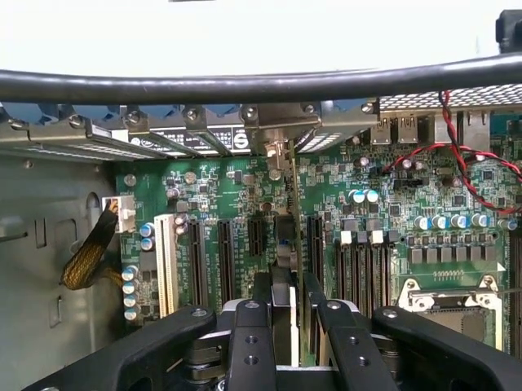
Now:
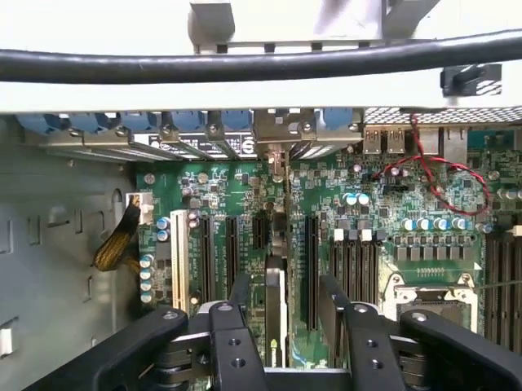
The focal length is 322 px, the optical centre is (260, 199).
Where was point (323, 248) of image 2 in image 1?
[328, 253]
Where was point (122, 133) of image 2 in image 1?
[78, 124]
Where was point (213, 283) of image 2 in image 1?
[205, 295]
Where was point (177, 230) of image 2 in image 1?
[162, 237]
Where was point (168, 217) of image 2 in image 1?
[152, 222]
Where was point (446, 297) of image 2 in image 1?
[467, 303]
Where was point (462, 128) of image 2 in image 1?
[484, 112]
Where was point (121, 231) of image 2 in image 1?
[93, 243]
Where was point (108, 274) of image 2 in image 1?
[82, 291]
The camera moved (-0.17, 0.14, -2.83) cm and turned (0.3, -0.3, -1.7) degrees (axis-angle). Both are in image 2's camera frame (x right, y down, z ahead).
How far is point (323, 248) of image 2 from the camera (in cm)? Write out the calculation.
In image 1: (328, 253)
Lens distortion: small
Corrected for the turn = (328, 253) rotated by (-0.3, 0.3, 1.7) degrees = (328, 257)
Disparity in y = 257 - 248 = 9 px, too small to triangulate
Depth by eye: about 25.3 cm
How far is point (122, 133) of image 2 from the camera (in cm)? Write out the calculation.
In image 1: (78, 124)
Lens distortion: small
Corrected for the turn = (78, 124) rotated by (-0.3, 0.3, 1.7) degrees = (83, 121)
Disparity in x = 83 - 122 = -39 px
Pixels from centre = 83 - 260 = -177 px
Depth = (focal length * move right - pixels from centre * move ahead) / disparity = (322 * (-0.17) - (-177) * (-2.83)) / (-39) = (-54.74 - 500.91) / (-39) = -555.65 / (-39) = 14.2 cm
